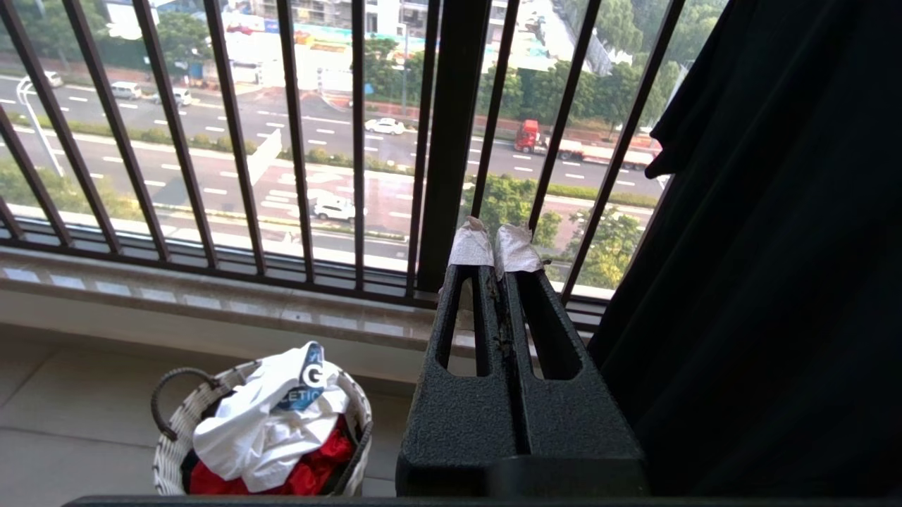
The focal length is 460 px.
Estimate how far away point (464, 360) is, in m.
1.166
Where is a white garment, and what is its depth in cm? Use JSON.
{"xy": [251, 441], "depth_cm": 75.4}
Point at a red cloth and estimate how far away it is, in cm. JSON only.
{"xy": [314, 469], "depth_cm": 80.5}
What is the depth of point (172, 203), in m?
1.136
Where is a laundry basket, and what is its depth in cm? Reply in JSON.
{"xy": [177, 430], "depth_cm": 86.7}
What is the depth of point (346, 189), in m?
1.062
